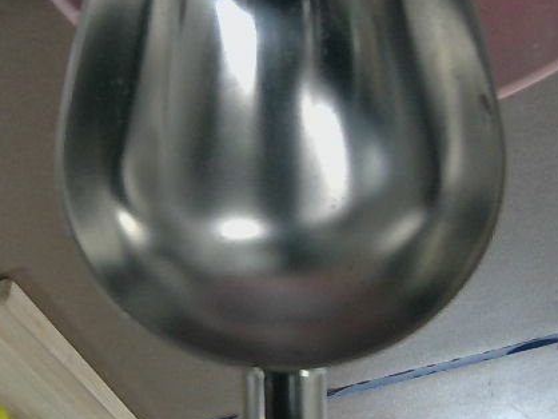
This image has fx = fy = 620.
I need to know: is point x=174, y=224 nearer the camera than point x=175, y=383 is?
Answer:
yes
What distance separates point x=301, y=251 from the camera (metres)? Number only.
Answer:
0.108
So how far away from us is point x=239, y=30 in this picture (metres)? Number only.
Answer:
0.105
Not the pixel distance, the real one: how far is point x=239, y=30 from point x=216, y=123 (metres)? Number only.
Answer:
0.016
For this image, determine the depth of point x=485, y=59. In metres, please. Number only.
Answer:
0.122
